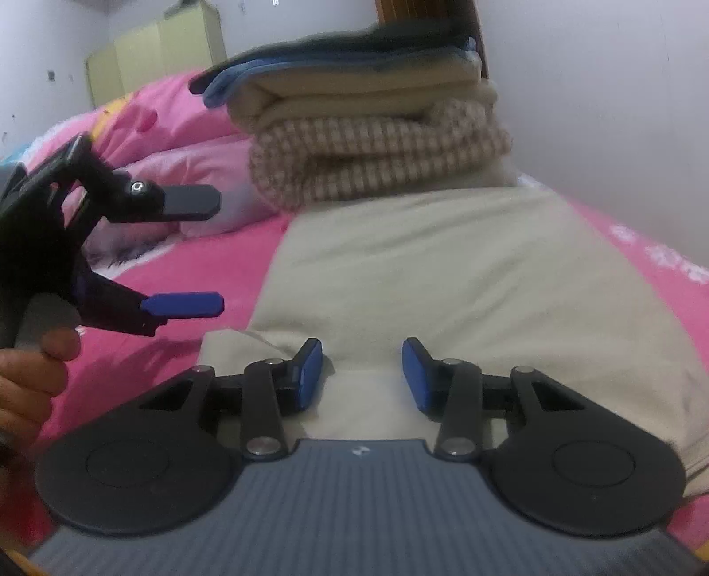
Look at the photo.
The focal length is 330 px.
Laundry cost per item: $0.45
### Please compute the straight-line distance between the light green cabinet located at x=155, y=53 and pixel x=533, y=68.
92.1in

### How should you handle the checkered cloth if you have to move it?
I should grip it firmly through all its folded layers and keep it level so it doesn't come undone.

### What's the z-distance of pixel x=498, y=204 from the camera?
9.1in

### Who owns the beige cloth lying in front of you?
I can't tell who owns it from a photo.

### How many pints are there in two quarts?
There are four pints in two quarts.

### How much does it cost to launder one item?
It costs $0.45 to launder one item.

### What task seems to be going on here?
Someone seems to be folding and stacking fabric items on a bed using hand-held grippers.

